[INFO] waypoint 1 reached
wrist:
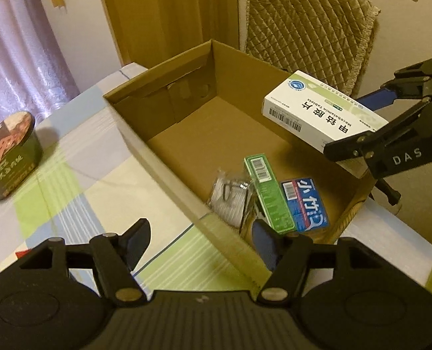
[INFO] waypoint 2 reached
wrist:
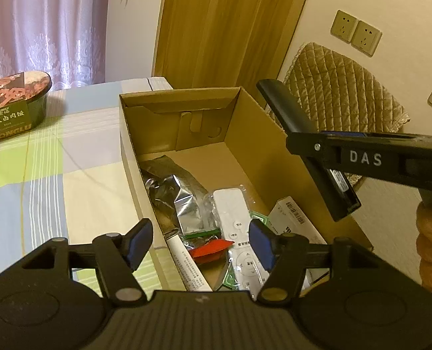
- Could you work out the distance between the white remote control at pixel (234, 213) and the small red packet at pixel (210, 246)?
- ~5.6 cm
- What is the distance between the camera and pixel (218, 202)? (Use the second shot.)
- ~30.4 cm
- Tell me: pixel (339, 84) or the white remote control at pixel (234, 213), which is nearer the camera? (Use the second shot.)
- the white remote control at pixel (234, 213)
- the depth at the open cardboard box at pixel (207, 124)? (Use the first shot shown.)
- ~42.8 cm
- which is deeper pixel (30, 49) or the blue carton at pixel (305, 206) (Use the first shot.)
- pixel (30, 49)
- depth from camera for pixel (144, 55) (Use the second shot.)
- ~65.8 cm
